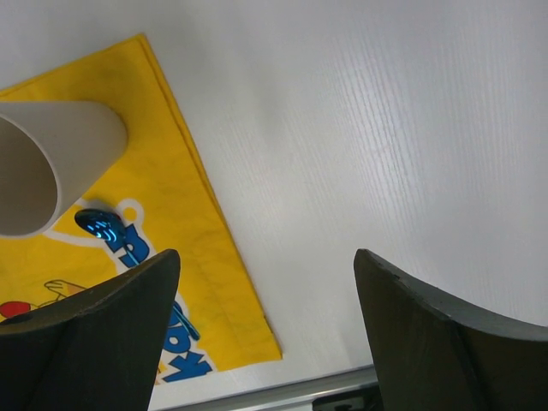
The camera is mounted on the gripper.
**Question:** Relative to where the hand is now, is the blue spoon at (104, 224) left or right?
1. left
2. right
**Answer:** 1

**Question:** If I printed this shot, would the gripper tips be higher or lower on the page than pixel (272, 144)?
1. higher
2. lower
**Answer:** 2

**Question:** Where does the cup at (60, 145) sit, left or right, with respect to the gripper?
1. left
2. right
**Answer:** 1

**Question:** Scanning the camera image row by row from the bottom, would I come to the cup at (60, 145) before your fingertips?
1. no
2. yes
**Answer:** 1

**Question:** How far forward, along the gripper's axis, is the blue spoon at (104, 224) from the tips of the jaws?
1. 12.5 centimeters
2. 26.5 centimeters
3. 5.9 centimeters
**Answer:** 1

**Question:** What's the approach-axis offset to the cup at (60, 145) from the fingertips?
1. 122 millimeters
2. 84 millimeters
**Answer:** 2

